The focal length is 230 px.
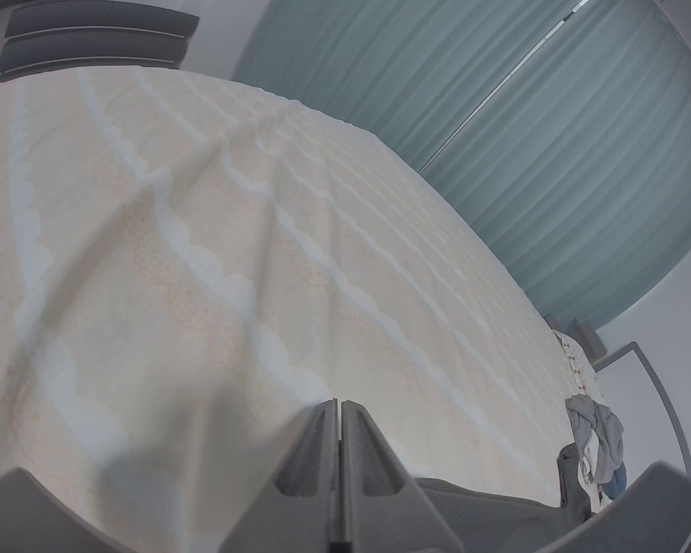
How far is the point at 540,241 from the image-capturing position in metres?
1.128

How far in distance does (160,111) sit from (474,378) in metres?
0.402

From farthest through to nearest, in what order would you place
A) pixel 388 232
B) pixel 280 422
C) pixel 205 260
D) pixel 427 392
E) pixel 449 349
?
1. pixel 388 232
2. pixel 449 349
3. pixel 427 392
4. pixel 205 260
5. pixel 280 422

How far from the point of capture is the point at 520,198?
42.84 inches

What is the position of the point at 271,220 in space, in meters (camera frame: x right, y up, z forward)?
(-0.050, 0.038, 0.151)

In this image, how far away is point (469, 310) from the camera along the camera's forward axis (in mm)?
283

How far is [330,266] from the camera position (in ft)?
0.527

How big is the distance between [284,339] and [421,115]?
4.742ft

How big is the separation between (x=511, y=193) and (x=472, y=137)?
14.77 inches

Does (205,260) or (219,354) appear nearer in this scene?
(219,354)

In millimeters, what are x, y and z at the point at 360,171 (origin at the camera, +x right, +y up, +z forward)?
(27, 179, 376)

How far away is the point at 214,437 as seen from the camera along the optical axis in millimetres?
61

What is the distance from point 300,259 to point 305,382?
0.255 ft

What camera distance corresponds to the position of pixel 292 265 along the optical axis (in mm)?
138

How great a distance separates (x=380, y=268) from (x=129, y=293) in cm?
17.6

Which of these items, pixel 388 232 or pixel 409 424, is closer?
pixel 409 424

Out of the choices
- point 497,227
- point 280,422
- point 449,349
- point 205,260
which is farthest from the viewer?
point 497,227

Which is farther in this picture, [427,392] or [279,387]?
[427,392]

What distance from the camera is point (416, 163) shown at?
4.036ft

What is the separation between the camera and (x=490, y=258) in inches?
31.00

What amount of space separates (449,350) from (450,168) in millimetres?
1292

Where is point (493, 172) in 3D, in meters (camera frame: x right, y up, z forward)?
(0.821, 0.581, 1.094)

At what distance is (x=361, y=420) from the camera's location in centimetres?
7.6
